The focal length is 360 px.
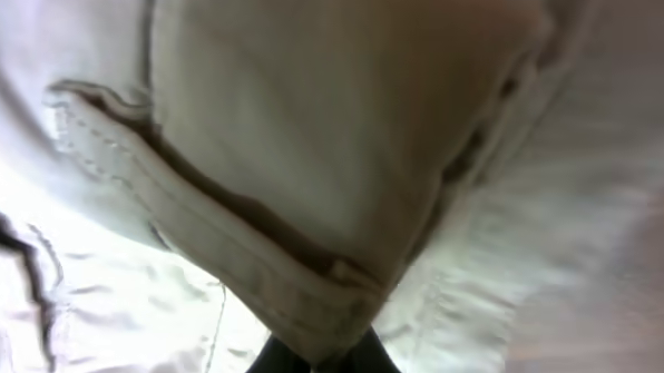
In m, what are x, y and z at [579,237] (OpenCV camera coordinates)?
(0.072, 0.015, 0.106)

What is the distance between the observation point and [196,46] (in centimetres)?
9.1

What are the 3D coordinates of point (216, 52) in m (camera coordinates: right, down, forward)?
(-0.030, -0.034, 0.091)

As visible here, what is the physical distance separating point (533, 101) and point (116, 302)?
145mm

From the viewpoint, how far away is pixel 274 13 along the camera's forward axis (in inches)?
3.39

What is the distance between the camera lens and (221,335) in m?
0.133

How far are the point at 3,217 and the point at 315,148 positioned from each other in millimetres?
105

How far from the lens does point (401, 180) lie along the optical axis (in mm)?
101

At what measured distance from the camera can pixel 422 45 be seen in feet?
0.281

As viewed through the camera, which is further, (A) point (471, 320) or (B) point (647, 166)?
(A) point (471, 320)

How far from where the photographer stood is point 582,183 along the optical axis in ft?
0.319

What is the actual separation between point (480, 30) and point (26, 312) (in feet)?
0.553

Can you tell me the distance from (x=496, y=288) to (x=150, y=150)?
11.8 centimetres

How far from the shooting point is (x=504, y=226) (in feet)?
0.358

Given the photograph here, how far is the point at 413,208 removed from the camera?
10.4 cm

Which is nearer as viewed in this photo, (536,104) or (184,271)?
(536,104)

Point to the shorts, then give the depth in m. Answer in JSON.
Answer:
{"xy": [305, 149], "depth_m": 0.098}

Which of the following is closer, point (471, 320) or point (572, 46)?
point (572, 46)
